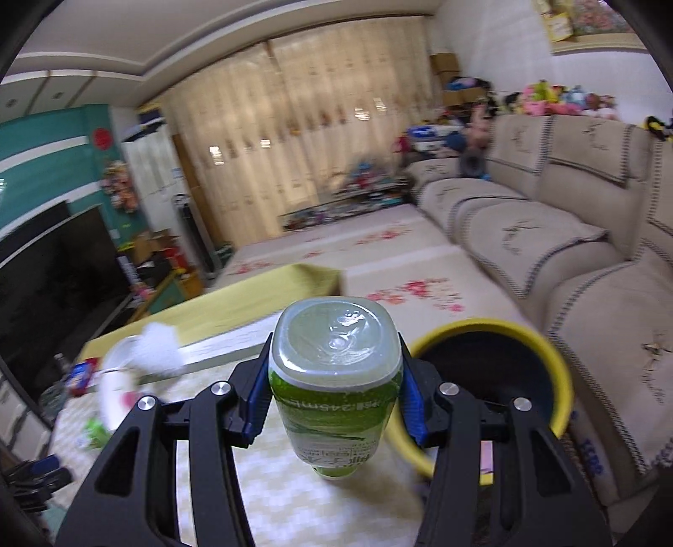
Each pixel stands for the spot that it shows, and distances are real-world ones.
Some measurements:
The Euclidean distance from pixel <179, 144> to pixel <343, 448> measures 3.1 metres.
The depth of pixel <230, 183> is 2.6 metres.
The depth at pixel <353, 72> is 2.0 metres.
The real-world distance between pixel <353, 72> and pixel <230, 183> is approximately 1.8 metres.
From the lens, pixel <459, 112> is about 1.8 metres away.
The camera sees pixel <179, 144> at a depth of 2.2 metres.
